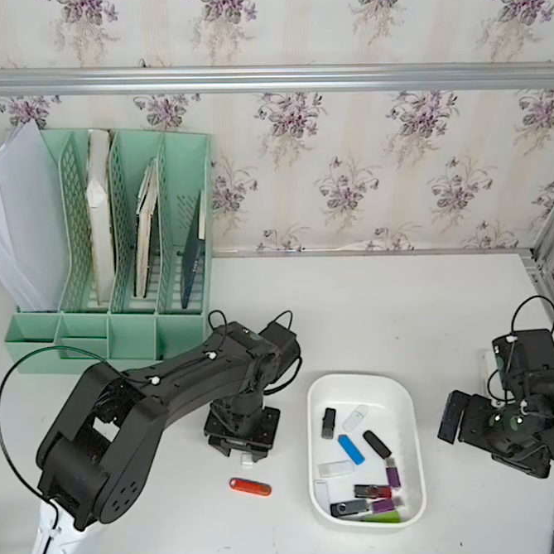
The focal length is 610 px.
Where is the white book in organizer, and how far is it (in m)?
(98, 194), 0.940 m
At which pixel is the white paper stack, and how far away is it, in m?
(10, 209), 0.965 m
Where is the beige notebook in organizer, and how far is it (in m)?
(146, 242), 1.043 m
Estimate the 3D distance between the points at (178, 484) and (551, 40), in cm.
90.8
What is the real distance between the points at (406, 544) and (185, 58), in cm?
81.3
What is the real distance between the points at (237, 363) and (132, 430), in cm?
17.7
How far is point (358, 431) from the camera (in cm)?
97.5
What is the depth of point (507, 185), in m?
1.158
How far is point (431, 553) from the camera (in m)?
0.861
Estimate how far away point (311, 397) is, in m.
0.954
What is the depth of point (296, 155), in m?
1.117
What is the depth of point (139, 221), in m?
1.010
